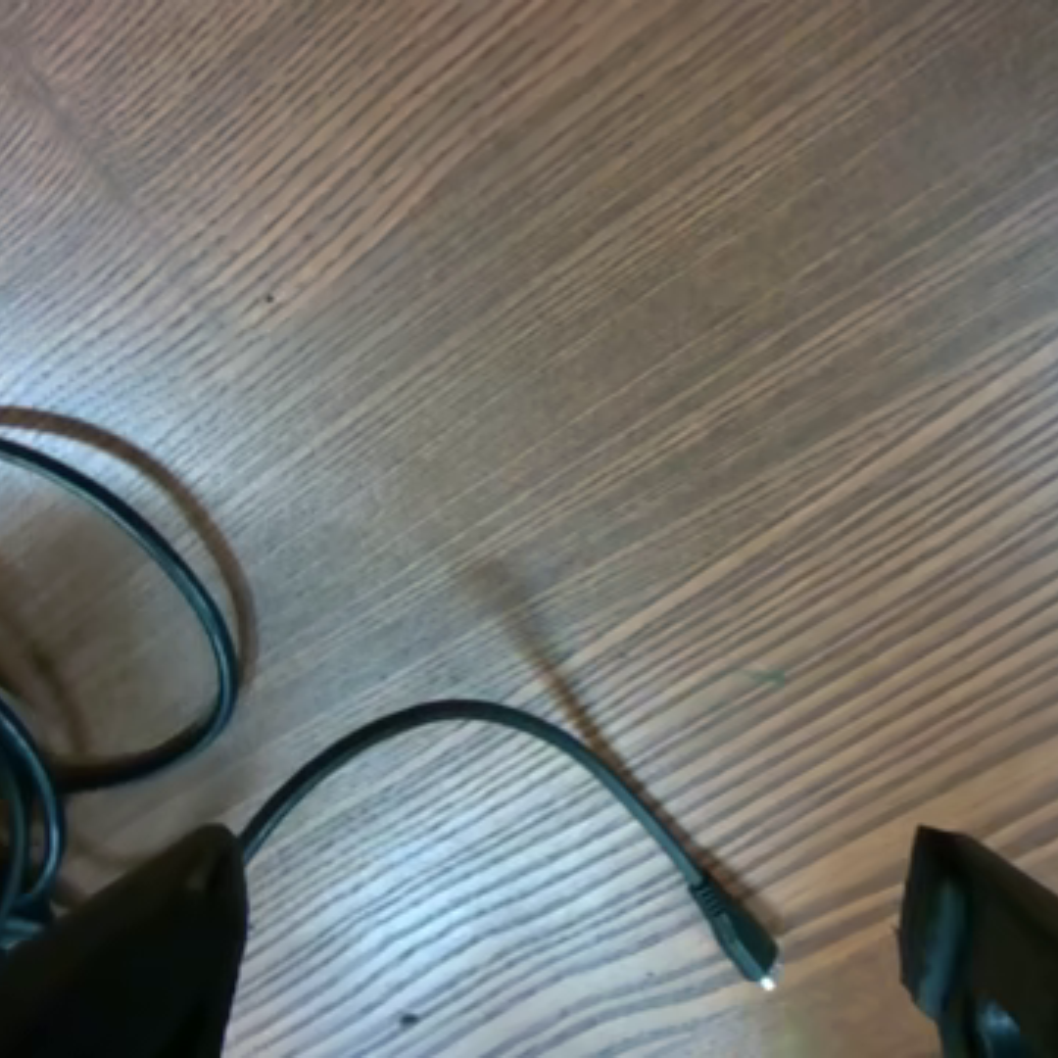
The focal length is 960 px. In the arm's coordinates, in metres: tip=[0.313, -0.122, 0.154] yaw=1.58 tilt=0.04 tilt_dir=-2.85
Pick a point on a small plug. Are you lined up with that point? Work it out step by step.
Small plug: at (750, 944)
Going straight down, the gripper lands at: (597, 419)
Gap right in the image ≈ 0.050 m
Gap up in the image ≈ -0.178 m
Image right, in the arm's axes = (cos(yaw), sin(yaw)) = (cos(1.58), sin(1.58)) = (-0.009, 1.000)
Image up, in the arm's axes = (-sin(yaw), cos(yaw)) = (-1.000, -0.009)
Move = gap right × image right + gap up × image up = 0.050 × (-0.009, 1.000) + (-0.178) × (-1.000, -0.009) = (0.178, 0.052) m
New position = tip + move = (0.313, -0.122) + (0.178, 0.052) = (0.491, -0.070) m
Distance to move = √(0.178² + 0.052²) = 0.185 m
Lined up (within 0.02 m)? 0.185 ≥ 0.02, so no
